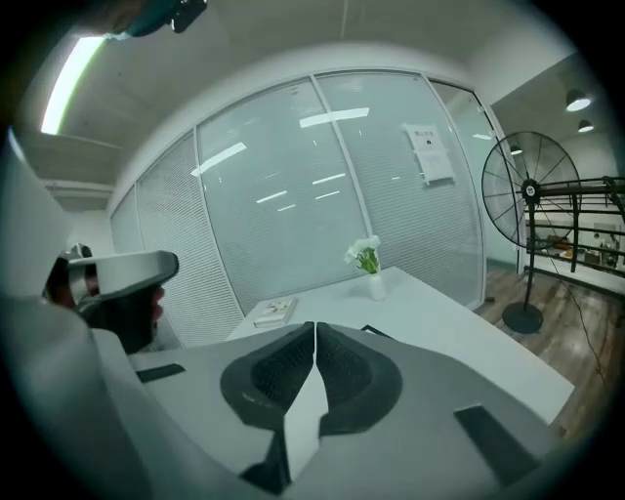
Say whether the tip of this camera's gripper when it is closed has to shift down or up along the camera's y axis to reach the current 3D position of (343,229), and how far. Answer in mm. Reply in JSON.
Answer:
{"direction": "up", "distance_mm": 186}

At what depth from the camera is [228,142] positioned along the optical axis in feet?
2.908

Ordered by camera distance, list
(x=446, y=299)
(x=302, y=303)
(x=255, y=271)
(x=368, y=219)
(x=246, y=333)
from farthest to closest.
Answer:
(x=255, y=271) → (x=368, y=219) → (x=302, y=303) → (x=246, y=333) → (x=446, y=299)

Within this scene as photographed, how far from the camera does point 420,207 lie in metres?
0.897

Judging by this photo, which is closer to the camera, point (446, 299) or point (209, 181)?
point (446, 299)

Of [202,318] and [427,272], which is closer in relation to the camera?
[427,272]

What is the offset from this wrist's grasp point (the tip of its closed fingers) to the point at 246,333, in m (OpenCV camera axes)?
(-0.334, 0.363, 0.535)

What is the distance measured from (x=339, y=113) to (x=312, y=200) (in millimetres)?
694

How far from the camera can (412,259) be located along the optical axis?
0.947m

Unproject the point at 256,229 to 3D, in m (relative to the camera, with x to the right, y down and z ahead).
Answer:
(-0.404, -0.147, 0.971)

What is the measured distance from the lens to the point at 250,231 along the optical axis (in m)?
0.976

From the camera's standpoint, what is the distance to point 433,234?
3.003ft

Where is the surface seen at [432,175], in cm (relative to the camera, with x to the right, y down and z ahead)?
(86.6, -55.5, 85.0)

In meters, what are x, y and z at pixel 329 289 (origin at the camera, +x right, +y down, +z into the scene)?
(0.093, 0.248, 0.909)

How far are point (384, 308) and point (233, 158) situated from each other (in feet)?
4.319

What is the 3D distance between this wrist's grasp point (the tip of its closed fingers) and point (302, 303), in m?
0.768

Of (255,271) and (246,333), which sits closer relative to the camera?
(246,333)

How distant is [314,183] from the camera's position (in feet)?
2.999

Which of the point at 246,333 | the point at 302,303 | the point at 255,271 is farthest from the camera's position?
the point at 255,271

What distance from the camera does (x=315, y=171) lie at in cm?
90.2

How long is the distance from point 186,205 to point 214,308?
900 millimetres

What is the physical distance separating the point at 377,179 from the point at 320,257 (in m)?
0.654

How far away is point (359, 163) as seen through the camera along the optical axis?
2.884 ft

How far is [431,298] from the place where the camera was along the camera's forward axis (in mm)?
474

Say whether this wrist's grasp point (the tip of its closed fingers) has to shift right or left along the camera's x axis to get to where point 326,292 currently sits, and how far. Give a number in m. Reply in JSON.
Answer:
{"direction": "right", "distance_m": 0.079}

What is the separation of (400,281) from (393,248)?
1.044 feet

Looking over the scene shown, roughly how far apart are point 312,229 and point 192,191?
1036 mm
